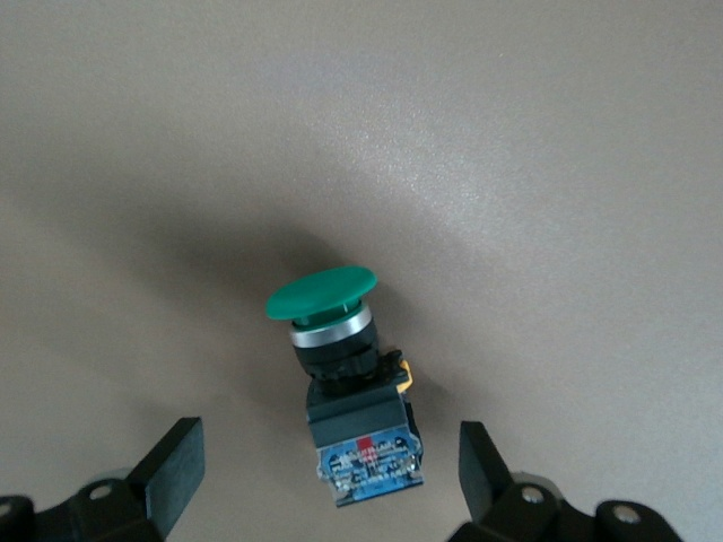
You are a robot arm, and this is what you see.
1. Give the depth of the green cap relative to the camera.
5.4 in
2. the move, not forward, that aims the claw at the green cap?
left 0.1 in / up 2.1 in
